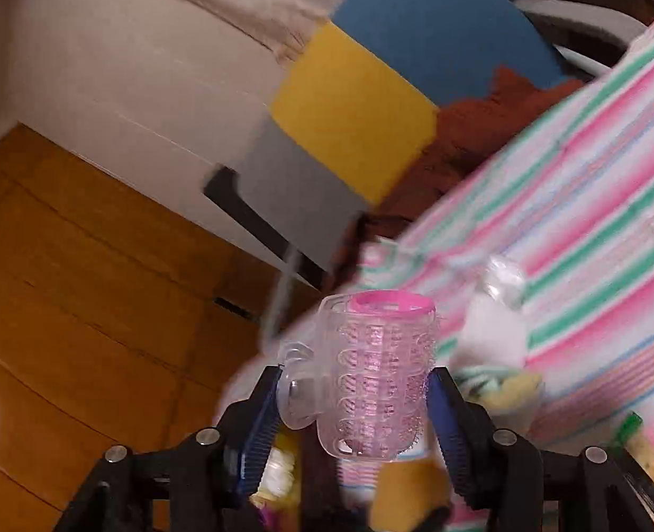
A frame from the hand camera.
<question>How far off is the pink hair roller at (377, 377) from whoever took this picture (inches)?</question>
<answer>around 4.1 inches</answer>
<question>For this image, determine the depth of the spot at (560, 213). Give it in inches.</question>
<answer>around 8.9 inches</answer>
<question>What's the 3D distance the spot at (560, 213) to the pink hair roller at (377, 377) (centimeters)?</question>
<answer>around 23.7 centimeters</answer>
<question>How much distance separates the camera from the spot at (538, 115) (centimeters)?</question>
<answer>around 29.7 centimeters</answer>
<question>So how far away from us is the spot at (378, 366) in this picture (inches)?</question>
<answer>around 4.0 inches</answer>
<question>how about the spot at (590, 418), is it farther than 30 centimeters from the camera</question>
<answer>no</answer>
